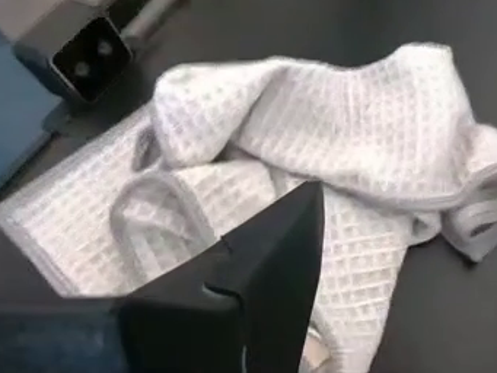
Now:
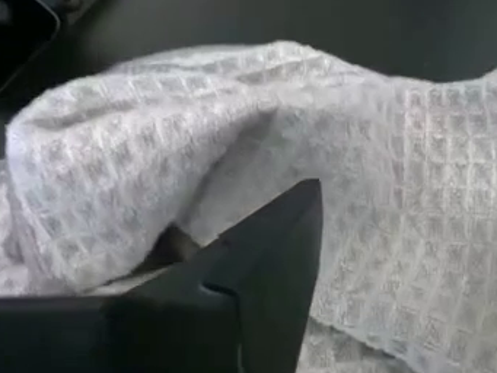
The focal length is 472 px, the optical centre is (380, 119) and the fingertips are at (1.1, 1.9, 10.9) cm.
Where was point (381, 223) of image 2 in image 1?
[342, 135]
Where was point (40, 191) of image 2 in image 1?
[175, 113]
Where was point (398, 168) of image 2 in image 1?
[347, 108]
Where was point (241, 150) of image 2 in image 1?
[266, 99]
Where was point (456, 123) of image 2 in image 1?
[374, 83]
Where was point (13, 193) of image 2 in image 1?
[157, 117]
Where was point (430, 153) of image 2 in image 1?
[362, 100]
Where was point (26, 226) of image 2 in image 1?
[163, 134]
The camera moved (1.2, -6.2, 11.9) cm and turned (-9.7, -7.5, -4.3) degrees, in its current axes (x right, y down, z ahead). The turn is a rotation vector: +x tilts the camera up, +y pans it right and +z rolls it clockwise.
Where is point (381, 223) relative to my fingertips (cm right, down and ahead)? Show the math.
Match in image 1: (342, 135)
Lens distortion: small
Without the rotation = (342, 135) rotated by (9.7, 7.5, 4.3) degrees = (406, 54)
Disparity in y = 54 − 223 = -169 px
Pixels from centre = 54 − 119 = -65 px
Depth = (focal length × move down − pixels from centre × move ahead) ÷ disparity = (472 × (-6.2) − (-65) × 11.9) ÷ (-169) = (-2926.4 − (-773.5)) ÷ (-169) = -2152.9 ÷ (-169) = 12.7 cm
Right of the camera = (x − centre x) × depth ÷ focal length = (381 − 380) × 12.7 ÷ 472 = 0.0 cm
Down from the camera = (y − centre y) × depth ÷ focal length = (223 − 119) × 12.7 ÷ 472 = 2.8 cm
From the fingertips = (right, down, depth) − fingertips = (0.0, 2.8, 12.7) − (1.1, 1.9, 10.9) = (-1.1, 0.9, 1.8) cm
Would closing now pinch that exact spot? maybe
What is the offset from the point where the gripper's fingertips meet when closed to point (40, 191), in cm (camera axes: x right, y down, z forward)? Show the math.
Match in image 1: (175, 113)
Lens distortion: small
Without the rotation = (175, 113) rotated by (9.7, 7.5, 4.3) degrees = (246, 21)
Disparity in x = 246 − 40 = 206 px
Pixels from centre = 246 − 380 = -134 px
Depth = (focal length × move right − pixels from centre × move ahead) ÷ disparity = (472 × 1.2 − (-134) × 11.9) ÷ 206 = (566.4 − (-1594.6)) ÷ 206 = 2161 ÷ 206 = 10.5 cm
Right of the camera = (x − centre x) × depth ÷ focal length = (40 − 380) × 10.5 ÷ 472 = -7.6 cm
Down from the camera = (y − centre y) × depth ÷ focal length = (191 − 119) × 10.5 ÷ 472 = 1.6 cm
From the fingertips = (right, down, depth) − fingertips = (-7.6, 1.6, 10.5) − (1.1, 1.9, 10.9) = (-8.7, -0.3, -0.4) cm
Would closing now pinch that exact spot? no
